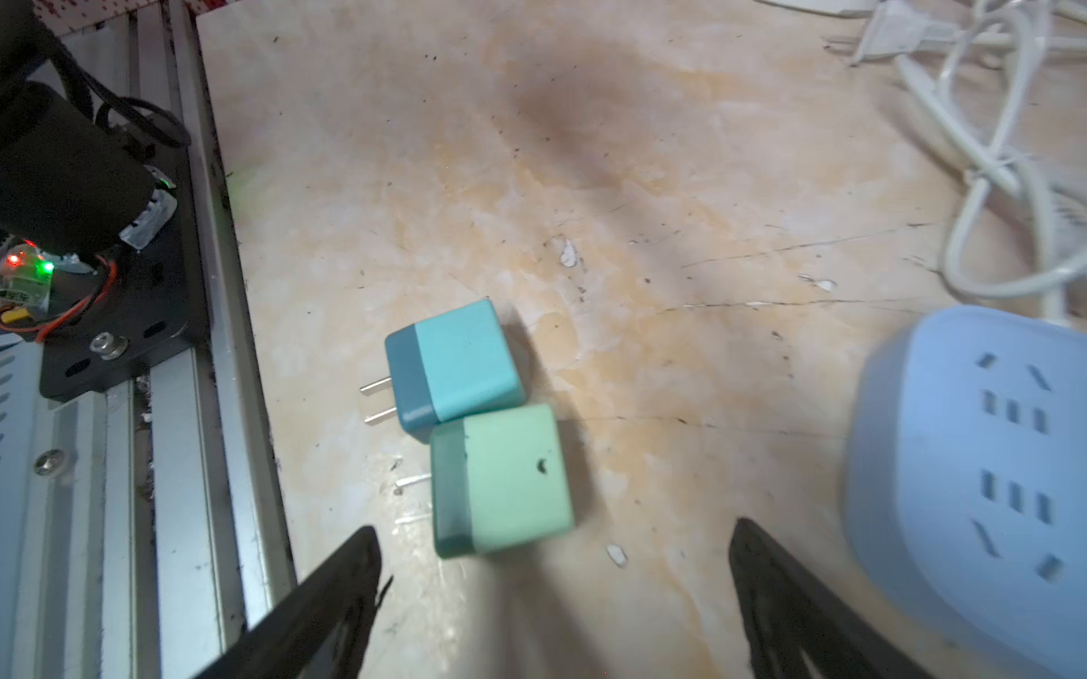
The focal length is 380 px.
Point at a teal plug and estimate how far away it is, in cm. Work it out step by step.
Location: (450, 378)
Edge pixels: (414, 323), (449, 420)
Apparent size = √((449 - 414)² + (420 - 323)²) = 103 px
True size ≈ 4.0 cm
Depth = focal length × true size / apparent size = 380 × 4.0 / 103 = 14.8 cm
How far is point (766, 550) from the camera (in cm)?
8.7
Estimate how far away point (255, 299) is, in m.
0.201
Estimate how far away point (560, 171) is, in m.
0.221
